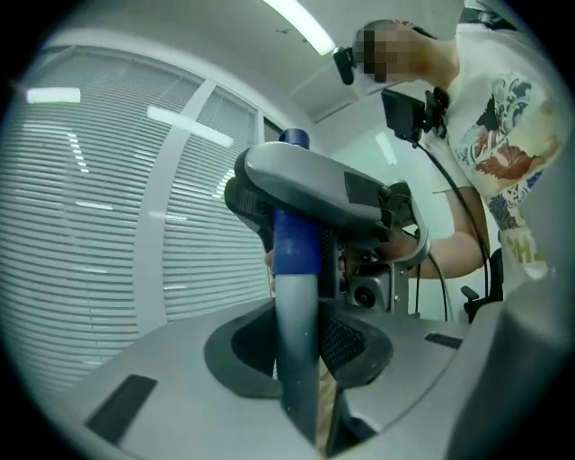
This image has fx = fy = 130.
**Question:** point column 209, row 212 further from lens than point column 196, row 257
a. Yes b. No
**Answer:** a. Yes

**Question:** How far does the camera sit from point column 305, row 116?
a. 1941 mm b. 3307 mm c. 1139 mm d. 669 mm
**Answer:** a. 1941 mm

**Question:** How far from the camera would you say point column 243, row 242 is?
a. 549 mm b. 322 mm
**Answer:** a. 549 mm

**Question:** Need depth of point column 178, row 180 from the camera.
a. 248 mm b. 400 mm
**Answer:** b. 400 mm

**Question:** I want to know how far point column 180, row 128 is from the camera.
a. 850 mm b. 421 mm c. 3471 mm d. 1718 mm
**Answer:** b. 421 mm

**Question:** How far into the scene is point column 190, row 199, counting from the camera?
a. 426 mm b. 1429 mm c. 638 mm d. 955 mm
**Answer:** a. 426 mm

